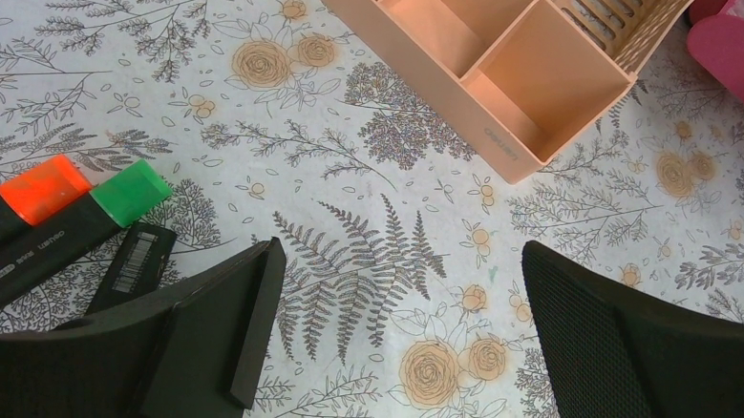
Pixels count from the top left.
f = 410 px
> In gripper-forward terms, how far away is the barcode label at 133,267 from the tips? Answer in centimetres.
2.7 centimetres
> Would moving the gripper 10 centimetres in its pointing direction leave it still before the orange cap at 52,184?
nope
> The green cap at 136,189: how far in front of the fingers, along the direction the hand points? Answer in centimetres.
6.5 centimetres
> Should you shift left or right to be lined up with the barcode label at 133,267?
left
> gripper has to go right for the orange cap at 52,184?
nope
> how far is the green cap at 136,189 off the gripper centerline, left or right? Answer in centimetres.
left: 14.9 centimetres
